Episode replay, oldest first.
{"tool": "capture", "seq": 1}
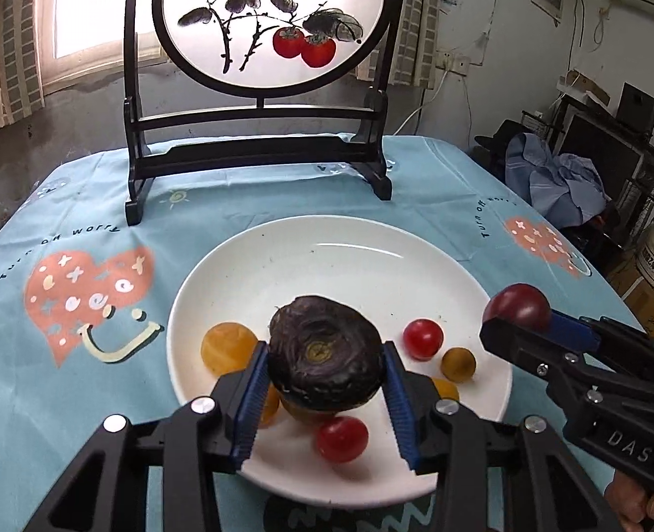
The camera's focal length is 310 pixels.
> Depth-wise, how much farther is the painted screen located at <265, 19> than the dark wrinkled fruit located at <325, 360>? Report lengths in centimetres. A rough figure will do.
It's 17 cm deeper.
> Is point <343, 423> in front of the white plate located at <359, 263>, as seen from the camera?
Yes.
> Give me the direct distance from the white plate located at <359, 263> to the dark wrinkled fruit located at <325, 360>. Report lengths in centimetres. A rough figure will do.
I'd say 20 cm.
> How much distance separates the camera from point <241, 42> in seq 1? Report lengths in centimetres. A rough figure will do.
Somewhere near 30 cm.
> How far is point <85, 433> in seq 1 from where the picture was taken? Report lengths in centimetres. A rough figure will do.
About 14 cm.
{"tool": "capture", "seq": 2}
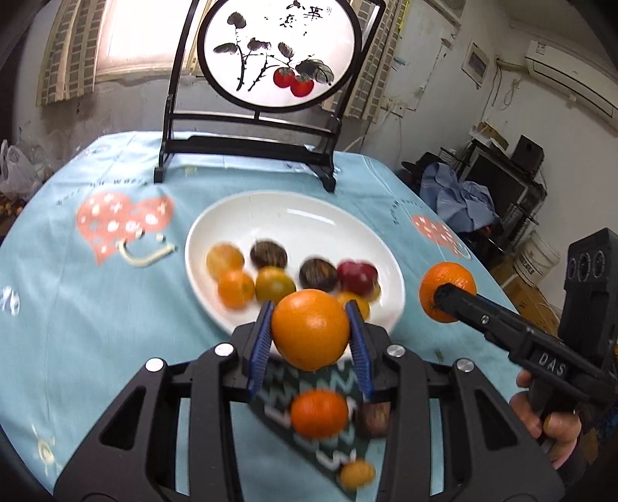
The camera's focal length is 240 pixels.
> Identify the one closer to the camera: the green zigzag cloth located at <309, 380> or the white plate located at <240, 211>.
The nearer one is the green zigzag cloth.
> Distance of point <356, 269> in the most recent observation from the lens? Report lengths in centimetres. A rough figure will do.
Depth: 24 cm.
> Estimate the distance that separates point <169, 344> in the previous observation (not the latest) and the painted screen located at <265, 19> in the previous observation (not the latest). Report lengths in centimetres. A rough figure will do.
Approximately 37 cm.
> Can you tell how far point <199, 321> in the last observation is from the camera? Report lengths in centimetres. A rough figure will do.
19 cm.
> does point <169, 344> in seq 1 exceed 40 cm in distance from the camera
No.
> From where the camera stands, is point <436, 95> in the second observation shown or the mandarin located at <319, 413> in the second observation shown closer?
The mandarin located at <319, 413> in the second observation shown, it seems.
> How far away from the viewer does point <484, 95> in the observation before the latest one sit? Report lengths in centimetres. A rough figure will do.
About 107 cm.
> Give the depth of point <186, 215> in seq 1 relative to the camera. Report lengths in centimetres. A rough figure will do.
Point <186, 215> in seq 1 sits about 33 cm away.
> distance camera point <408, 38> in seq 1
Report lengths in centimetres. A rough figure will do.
I'd say 73 cm.
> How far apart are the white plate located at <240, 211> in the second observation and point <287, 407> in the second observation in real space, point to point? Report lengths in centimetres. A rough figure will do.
It comes to 25 cm.
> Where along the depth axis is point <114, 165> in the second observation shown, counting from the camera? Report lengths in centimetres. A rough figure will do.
Close to 33 cm.
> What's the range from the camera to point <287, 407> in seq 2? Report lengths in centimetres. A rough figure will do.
I'd estimate 16 cm.
